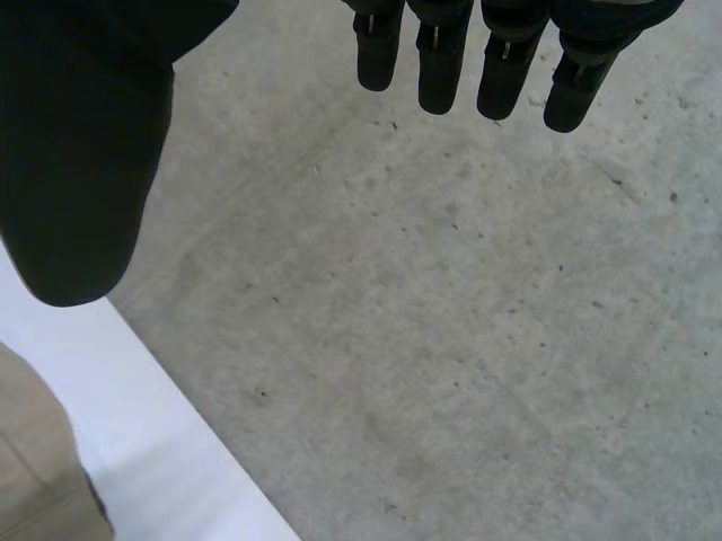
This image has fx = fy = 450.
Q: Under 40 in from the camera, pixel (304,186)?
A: Yep.
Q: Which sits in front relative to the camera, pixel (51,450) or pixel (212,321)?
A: pixel (51,450)
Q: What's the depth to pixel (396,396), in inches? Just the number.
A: 20.9
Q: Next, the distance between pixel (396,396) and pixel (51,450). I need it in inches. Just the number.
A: 13.4
